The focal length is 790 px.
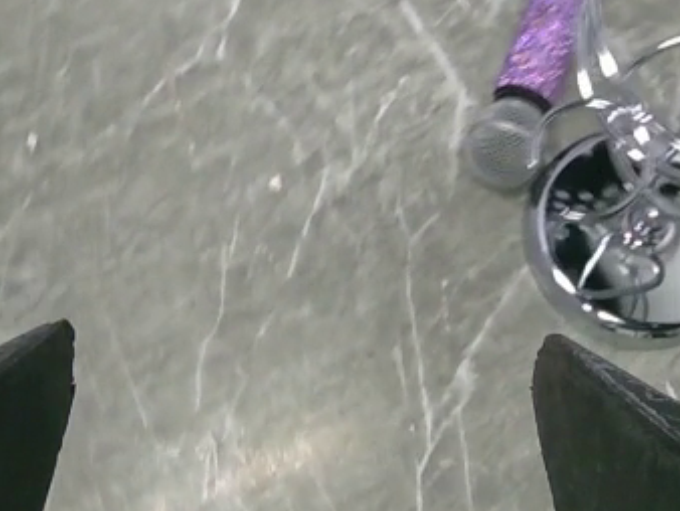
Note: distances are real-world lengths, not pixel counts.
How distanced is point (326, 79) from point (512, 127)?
5.85 inches

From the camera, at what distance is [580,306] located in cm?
49.6

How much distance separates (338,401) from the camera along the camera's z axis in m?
0.497

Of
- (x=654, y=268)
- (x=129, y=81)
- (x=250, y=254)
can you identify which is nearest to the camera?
(x=654, y=268)

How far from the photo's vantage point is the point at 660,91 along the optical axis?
21.59 inches

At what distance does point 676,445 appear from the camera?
89 mm

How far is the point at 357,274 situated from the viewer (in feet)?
1.713

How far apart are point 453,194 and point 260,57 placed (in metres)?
0.177

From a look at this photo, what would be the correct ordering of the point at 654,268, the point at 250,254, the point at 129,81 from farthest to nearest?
the point at 129,81 → the point at 250,254 → the point at 654,268

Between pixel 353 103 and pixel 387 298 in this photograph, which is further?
pixel 353 103

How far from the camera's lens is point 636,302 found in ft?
1.596

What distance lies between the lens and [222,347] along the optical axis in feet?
1.684

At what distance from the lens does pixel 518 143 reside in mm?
495

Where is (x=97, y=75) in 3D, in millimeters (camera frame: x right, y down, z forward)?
(-182, -135, 587)

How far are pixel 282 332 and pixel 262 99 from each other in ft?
0.569

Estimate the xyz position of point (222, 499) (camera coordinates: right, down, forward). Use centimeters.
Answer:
(-7.2, 15.0, 48.3)

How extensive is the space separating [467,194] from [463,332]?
96mm

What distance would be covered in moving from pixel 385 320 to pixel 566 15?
242 millimetres

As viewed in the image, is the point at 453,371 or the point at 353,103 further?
the point at 353,103

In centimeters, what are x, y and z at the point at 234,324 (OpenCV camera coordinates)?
(-6.9, 4.6, 51.8)

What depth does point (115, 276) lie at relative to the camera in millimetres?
534

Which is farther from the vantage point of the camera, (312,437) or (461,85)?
(461,85)

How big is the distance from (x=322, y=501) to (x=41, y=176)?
30.3 centimetres
